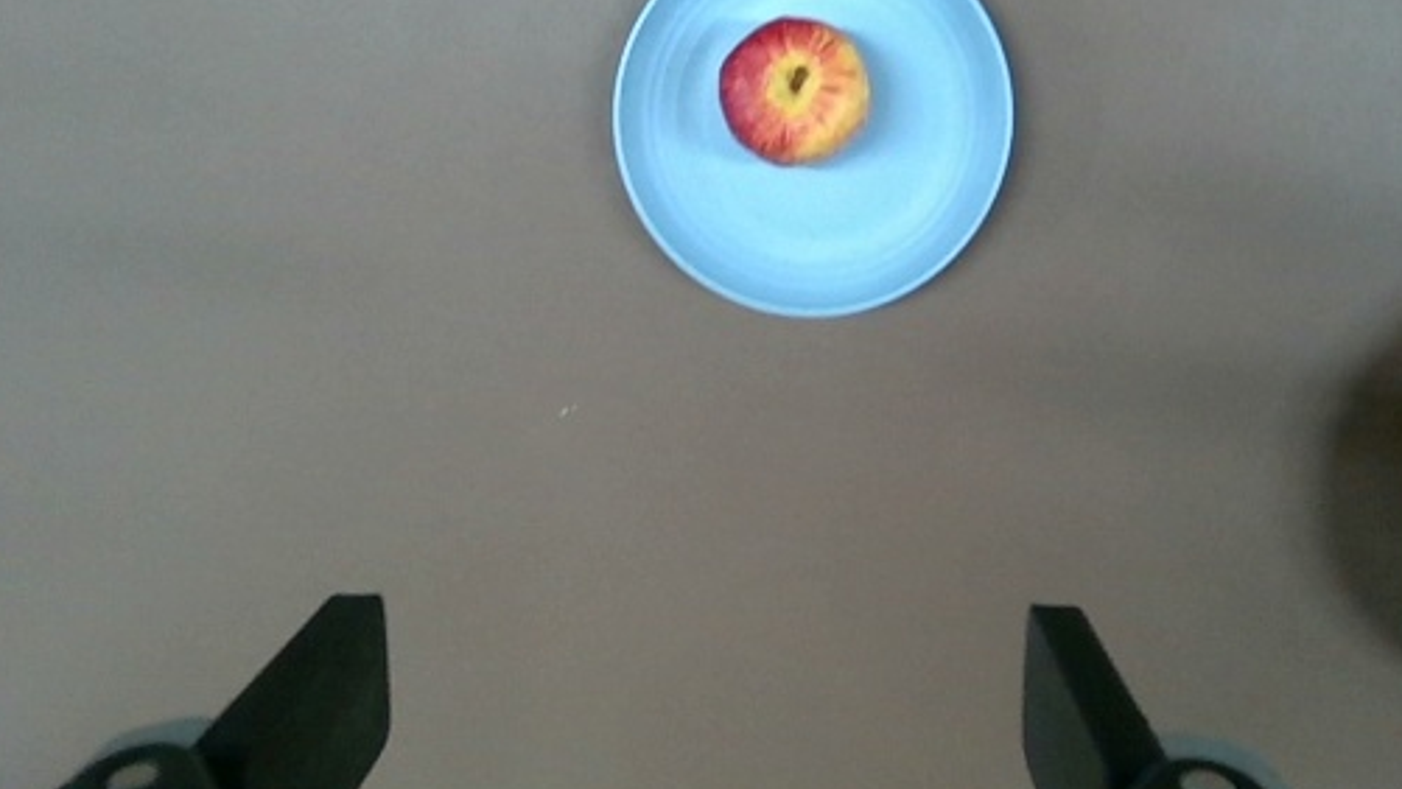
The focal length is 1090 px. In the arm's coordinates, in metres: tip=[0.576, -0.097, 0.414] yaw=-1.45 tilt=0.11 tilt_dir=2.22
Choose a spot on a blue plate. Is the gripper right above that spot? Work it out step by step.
Blue plate: pixel (843, 233)
Going straight down, the gripper lands at: (827, 267)
Gap right in the image ≈ 0.009 m
Gap up in the image ≈ 0.017 m
Image right, in the arm's axes = (cos(yaw), sin(yaw)) = (cos(-1.45), sin(-1.45)) = (0.121, -0.993)
Image up, in the arm's axes = (-sin(yaw), cos(yaw)) = (0.993, 0.121)
Move = gap right × image right + gap up × image up = 0.009 × (0.121, -0.993) + 0.017 × (0.993, 0.121) = (0.018, -0.007) m
Goal = tip + move = (0.576, -0.097) + (0.018, -0.007) = (0.594, -0.104) m
Distance to move = √(0.018² + (-0.007)²) = 0.019 m
Lined up (within 0.02 m)? 0.019 < 0.02, so yes
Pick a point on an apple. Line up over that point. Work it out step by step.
Apple: pixel (796, 90)
Going straight down, the gripper lands at: (827, 267)
Gap right in the image ≈ -0.010 m
Gap up in the image ≈ 0.091 m
Image right, in the arm's axes = (cos(yaw), sin(yaw)) = (cos(-1.45), sin(-1.45)) = (0.121, -0.993)
Image up, in the arm's axes = (-sin(yaw), cos(yaw)) = (0.993, 0.121)
Move = gap right × image right + gap up × image up = -0.010 × (0.121, -0.993) + 0.091 × (0.993, 0.121) = (0.089, 0.021) m
Goal = tip + move = (0.576, -0.097) + (0.089, 0.021) = (0.665, -0.076) m
Distance to move = √(0.089² + 0.021²) = 0.091 m
Lined up before moving (within 0.02 m)? 0.091 ≥ 0.02, so no
